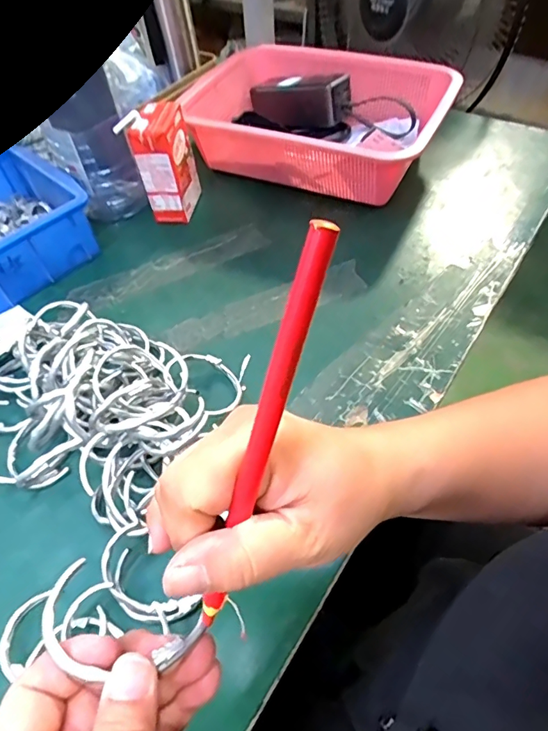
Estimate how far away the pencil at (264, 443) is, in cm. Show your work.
Opposite edges: (325, 220), (210, 626)
Physical span across the line of sight ≈ 14.9 cm
Span in the image = √((325 − 210)² + (626 − 220)²) = 422 px
Focal length ≈ 470 px
Depth = focal length × physical span / span in the image = 470 × 14.9 / 422 = 16.6 cm
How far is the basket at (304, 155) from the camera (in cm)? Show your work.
Opposite edges: (180, 96), (434, 135)
Physical span across the line of sight ≈ 31.3 cm
Span in the image = √((434 − 180)² + (135 − 96)²) = 257 px
Depth = focal length × physical span / span in the image = 470 × 31.3 / 257 = 57.2 cm
